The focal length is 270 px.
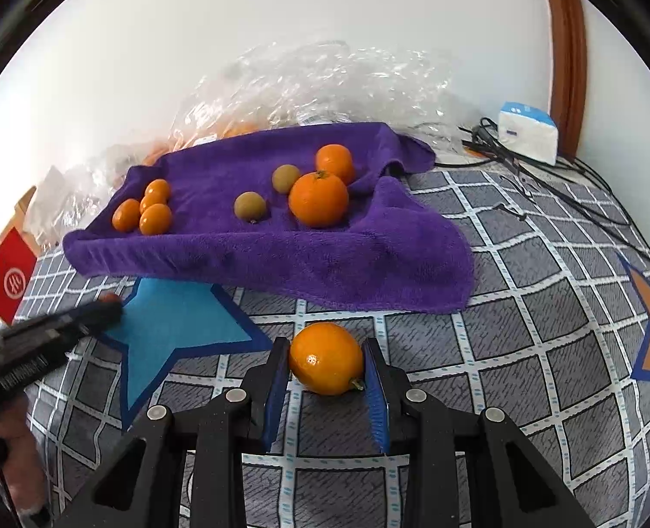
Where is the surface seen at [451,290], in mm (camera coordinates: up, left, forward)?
(-14, -67, 130)

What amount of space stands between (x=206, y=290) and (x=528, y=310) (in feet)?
0.67

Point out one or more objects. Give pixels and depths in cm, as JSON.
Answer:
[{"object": "purple towel", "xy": [320, 264], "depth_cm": 13.6}, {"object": "orange", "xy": [326, 357], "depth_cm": 9.9}]

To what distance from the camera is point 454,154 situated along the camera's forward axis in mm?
267

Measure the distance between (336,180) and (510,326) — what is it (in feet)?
0.47

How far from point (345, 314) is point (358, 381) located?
0.05 metres

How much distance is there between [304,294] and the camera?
0.495 feet

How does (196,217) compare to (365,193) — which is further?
(196,217)

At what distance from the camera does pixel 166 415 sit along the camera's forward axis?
0.198ft

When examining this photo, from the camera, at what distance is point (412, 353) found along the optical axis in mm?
120

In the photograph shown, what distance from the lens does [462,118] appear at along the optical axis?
14.90 inches

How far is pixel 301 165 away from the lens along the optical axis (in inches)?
10.90

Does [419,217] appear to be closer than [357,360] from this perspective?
No

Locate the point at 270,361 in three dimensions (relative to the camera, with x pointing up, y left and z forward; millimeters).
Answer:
(-37, 21, 95)

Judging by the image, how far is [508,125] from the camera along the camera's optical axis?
25.5 centimetres

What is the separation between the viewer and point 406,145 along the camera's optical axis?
0.25 m

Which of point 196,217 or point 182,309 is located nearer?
point 182,309

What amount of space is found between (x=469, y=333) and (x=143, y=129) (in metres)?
0.64
